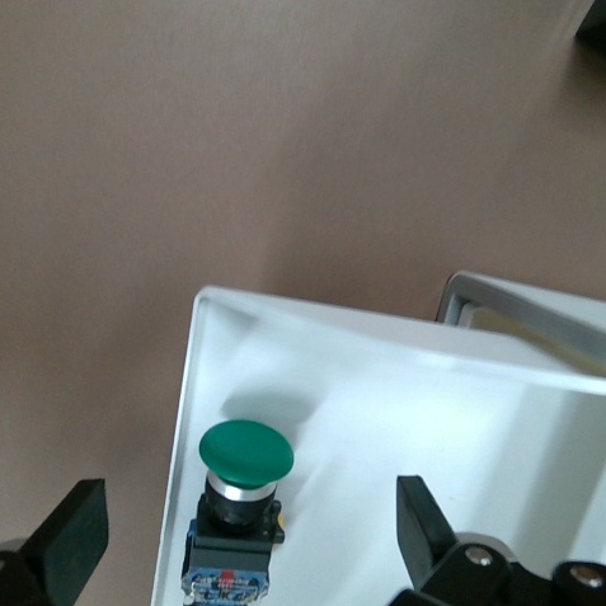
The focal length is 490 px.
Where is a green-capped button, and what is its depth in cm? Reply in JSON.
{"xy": [245, 451], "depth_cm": 19.0}
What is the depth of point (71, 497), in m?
0.13
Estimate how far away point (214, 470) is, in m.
0.18
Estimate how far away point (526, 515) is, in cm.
23.6
